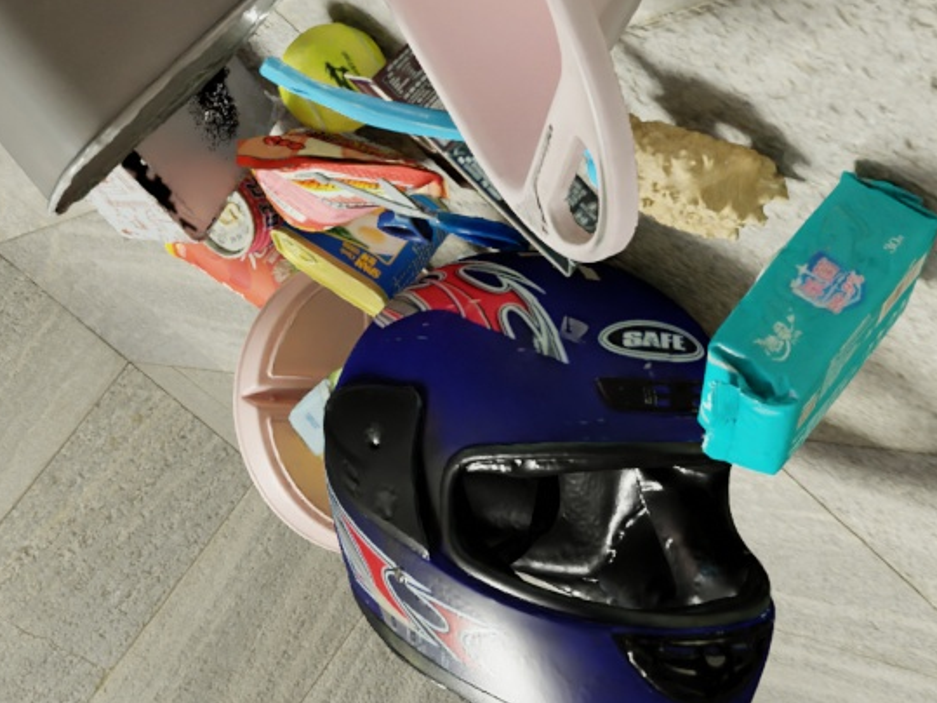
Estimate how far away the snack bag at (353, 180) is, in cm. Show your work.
Edge pixels: (262, 190), (439, 173)
True size across the line of sight: about 11.1 cm
Size in pixels = sqrt((439 - 262)^2 + (190 - 173)^2) = 178 px
Focal length: about 1600 px
Depth = focal length * true size / size in pixels = 1600 * 11.1 / 178 = 99.8 cm
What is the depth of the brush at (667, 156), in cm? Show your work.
Edge pixels: (265, 66), (765, 216)
True size across the line of sight: about 24.4 cm
Size in pixels = sqrt((765 - 265)^2 + (216 - 66)^2) = 522 px
Depth = focal length * true size / size in pixels = 1600 * 24.4 / 522 = 74.8 cm
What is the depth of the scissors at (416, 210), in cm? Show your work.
Edge pixels: (337, 181), (528, 247)
True size across the line of sight: about 11.4 cm
Size in pixels = sqrt((528 - 337)^2 + (247 - 181)^2) = 202 px
Depth = focal length * true size / size in pixels = 1600 * 11.4 / 202 = 90.3 cm
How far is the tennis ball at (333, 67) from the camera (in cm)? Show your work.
Edge pixels: (332, 22), (333, 134)
True size across the line of sight: about 6.6 cm
Size in pixels = sqrt((333 - 332)^2 + (134 - 22)^2) = 112 px
Depth = focal length * true size / size in pixels = 1600 * 6.6 / 112 = 94.3 cm
